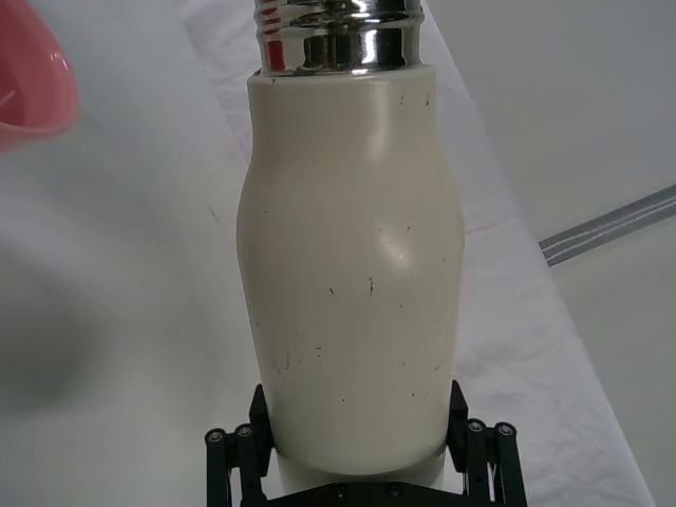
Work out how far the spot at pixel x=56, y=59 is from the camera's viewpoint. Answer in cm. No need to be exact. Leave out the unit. 13
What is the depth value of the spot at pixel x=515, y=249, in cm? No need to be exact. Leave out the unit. 56
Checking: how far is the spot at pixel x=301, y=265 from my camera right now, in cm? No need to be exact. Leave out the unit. 11
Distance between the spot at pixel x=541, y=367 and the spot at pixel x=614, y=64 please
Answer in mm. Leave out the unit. 492
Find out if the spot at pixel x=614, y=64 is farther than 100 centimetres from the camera no
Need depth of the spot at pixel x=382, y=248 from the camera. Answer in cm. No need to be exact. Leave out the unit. 11
